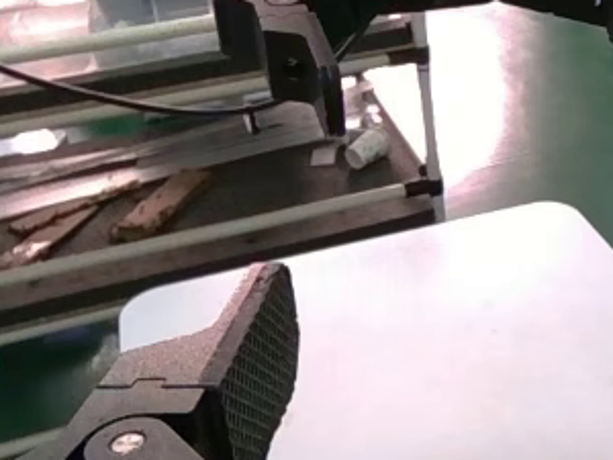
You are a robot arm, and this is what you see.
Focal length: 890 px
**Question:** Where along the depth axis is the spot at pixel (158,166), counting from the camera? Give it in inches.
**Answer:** 82.3 inches from the camera.

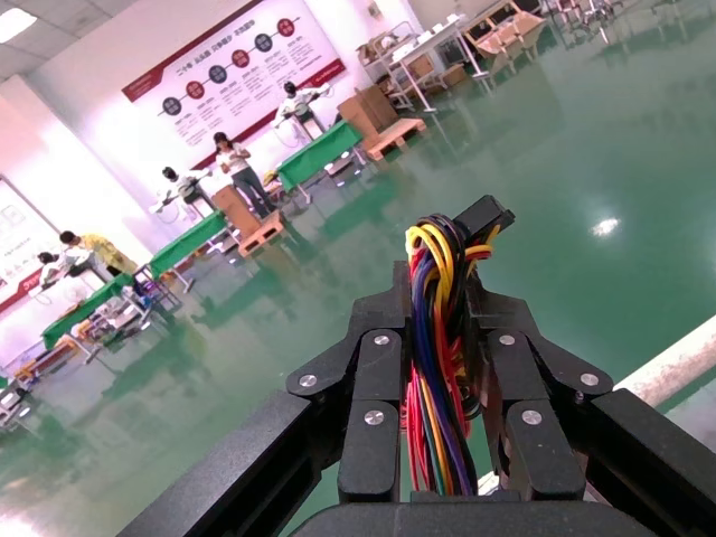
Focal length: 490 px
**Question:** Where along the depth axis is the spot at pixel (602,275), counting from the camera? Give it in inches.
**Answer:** 71.9 inches from the camera.

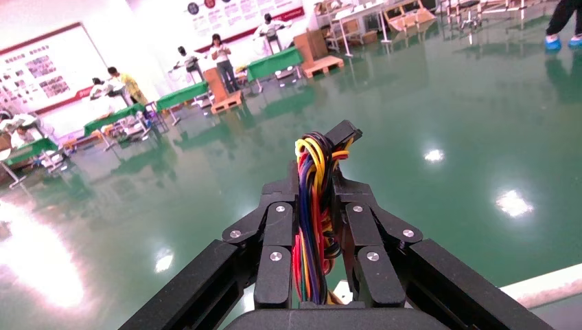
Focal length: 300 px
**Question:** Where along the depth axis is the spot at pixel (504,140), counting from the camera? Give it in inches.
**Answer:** 83.0 inches from the camera.

